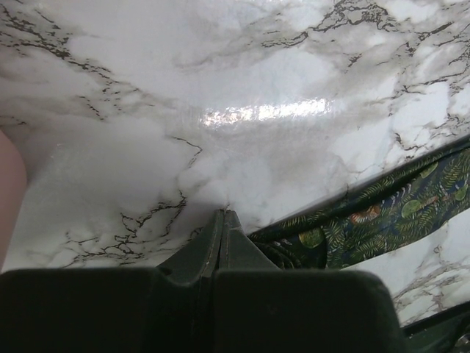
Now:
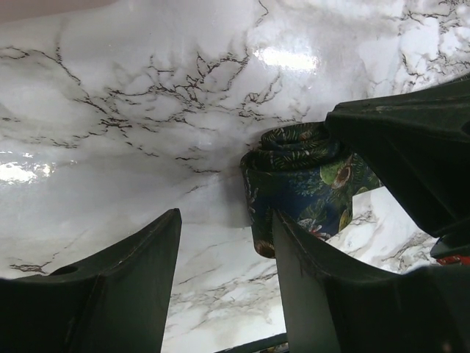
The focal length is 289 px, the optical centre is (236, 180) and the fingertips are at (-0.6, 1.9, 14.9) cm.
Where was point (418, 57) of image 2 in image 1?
[419, 129]
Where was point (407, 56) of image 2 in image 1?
[401, 134]
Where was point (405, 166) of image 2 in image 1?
out of view
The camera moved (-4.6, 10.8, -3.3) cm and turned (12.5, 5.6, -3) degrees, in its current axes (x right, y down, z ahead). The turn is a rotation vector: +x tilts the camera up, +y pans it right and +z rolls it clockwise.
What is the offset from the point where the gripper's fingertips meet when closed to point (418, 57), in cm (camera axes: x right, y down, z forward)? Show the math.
In image 1: (419, 129)
Lens distortion: small
Corrected for the turn = (419, 129) rotated by (-12.5, -5.6, 3) degrees = (381, 202)
Shift in y = 202 - 57 = 145 px
Pixels from centre = 202 - 180 = 22 px
Depth = (focal length * move down - pixels from centre * move ahead) / shift = (289 * 10.8 - 22 * (-3.3)) / 145 = (3121.2 - (-72.6)) / 145 = 3193.8 / 145 = 22.0 cm
Right of the camera: about 14.1 cm
Down from the camera: about -9.4 cm
From the fingertips = (right, down, depth) - fingertips = (14.1, -9.4, 22.0) - (-0.6, 1.9, 14.9) = (14.7, -11.3, 7.1) cm
Is that point where the fingertips would close? no
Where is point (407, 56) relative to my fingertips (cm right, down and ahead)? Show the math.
In image 1: (401, 134)
Lens distortion: small
Corrected for the turn = (401, 134) rotated by (-12.5, -5.6, 3) degrees = (365, 206)
Shift in y = 206 - 56 = 150 px
Pixels from centre = 206 - 180 = 26 px
Depth = (focal length * move down - pixels from centre * move ahead) / shift = (289 * 10.8 - 26 * (-3.3)) / 150 = (3121.2 - (-85.8)) / 150 = 3207 / 150 = 21.4 cm
Right of the camera = (x - centre x) * depth / focal length = (407 - 236) * 21.4 / 289 = 12.7 cm
Down from the camera = (y - centre y) * depth / focal length = (56 - 180) * 21.4 / 289 = -9.2 cm
From the fingertips = (right, down, depth) - fingertips = (12.7, -9.2, 21.4) - (-0.6, 1.9, 14.9) = (13.3, -11.1, 6.5) cm
Is that point where the fingertips would close? no
